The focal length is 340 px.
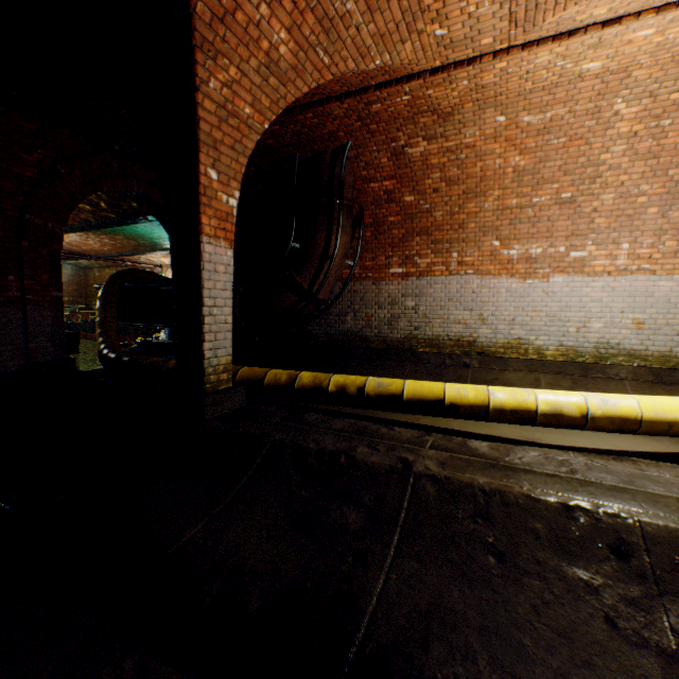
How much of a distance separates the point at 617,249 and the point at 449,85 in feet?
13.3

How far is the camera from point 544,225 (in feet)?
20.6

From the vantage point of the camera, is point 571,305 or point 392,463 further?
point 571,305

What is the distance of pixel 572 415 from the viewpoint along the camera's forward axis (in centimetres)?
367

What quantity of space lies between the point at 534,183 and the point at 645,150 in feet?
4.92

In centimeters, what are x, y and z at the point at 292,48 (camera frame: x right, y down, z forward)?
(-48, -296, 345)

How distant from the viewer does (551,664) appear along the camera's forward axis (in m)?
1.43

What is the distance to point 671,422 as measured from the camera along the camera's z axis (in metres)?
3.50

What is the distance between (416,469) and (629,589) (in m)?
1.21

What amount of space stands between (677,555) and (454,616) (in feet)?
3.99

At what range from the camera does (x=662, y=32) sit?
3.76 meters

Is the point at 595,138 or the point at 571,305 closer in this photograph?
the point at 595,138

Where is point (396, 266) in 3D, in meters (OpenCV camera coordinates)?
(1.28, -1.63, 7.63)

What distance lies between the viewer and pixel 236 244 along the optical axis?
9383mm

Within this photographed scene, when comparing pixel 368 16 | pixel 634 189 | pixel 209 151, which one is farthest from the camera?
pixel 634 189

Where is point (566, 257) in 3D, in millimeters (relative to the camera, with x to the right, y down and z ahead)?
(4178, -1517, 6262)

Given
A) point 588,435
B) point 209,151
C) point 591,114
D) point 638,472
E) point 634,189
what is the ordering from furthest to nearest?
point 634,189 > point 591,114 > point 588,435 > point 209,151 > point 638,472

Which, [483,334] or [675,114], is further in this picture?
[483,334]

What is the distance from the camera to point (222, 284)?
373 centimetres

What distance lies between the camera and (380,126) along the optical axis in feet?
19.4

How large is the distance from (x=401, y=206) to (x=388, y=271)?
138cm

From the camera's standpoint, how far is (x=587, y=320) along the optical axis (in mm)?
6230

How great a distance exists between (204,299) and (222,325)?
370 millimetres
